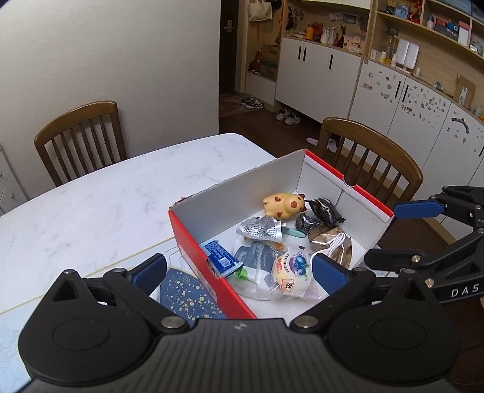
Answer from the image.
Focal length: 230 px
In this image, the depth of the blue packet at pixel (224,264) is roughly 30.9 cm.
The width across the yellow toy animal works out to 4.6 cm.
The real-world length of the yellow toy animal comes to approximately 7.1 cm.
